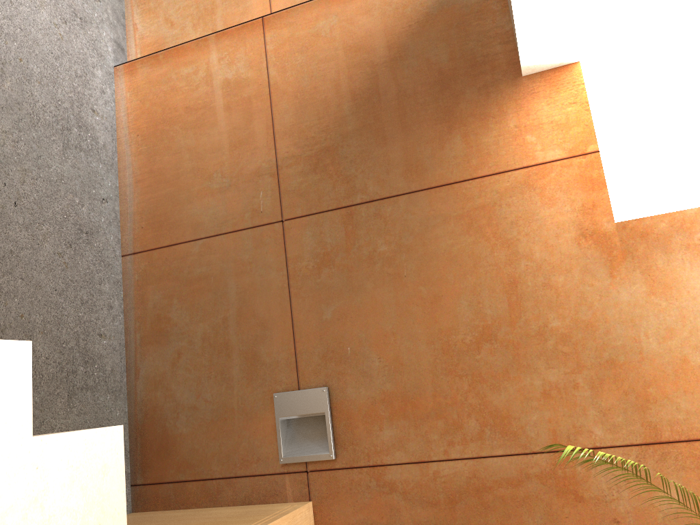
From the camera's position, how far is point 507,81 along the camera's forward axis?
87.9 inches

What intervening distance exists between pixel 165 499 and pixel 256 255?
104 cm

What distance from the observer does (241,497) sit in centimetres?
232

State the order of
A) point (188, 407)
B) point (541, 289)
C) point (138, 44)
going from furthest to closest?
point (138, 44) → point (188, 407) → point (541, 289)

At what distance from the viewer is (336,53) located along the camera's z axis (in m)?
2.49

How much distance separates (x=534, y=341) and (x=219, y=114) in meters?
1.61

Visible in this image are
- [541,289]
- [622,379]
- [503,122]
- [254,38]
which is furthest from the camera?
[254,38]

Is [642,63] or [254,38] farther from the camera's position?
[254,38]

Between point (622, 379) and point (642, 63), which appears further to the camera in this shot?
point (642, 63)

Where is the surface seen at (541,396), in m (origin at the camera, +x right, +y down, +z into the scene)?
(0.64, 0.45, 2.02)

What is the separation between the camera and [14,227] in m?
2.17

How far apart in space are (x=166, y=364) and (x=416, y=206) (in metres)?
1.22

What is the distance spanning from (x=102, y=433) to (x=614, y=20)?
1.88 meters

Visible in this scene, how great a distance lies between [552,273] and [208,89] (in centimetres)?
166

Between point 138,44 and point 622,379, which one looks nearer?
point 622,379

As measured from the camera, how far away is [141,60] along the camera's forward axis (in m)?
2.83

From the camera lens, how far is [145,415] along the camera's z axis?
2516 millimetres

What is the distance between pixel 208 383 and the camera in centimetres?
244

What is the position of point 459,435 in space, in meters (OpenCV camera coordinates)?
(0.38, 0.59, 2.09)

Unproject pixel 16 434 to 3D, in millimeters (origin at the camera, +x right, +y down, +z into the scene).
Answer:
(-608, 313, 1104)

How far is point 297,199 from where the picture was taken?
2.44 metres

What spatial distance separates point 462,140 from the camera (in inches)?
88.7

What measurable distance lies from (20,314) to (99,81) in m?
1.19
